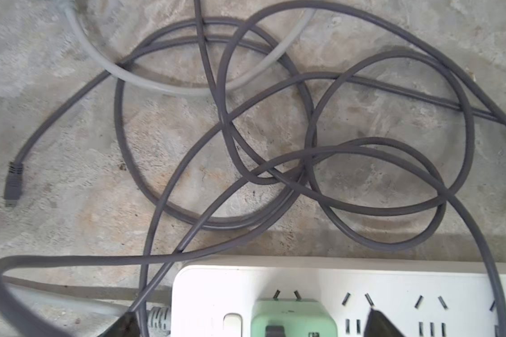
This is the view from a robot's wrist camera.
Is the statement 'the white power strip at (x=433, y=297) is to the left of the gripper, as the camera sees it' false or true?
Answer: false
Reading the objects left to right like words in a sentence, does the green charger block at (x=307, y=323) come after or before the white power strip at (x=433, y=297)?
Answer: before
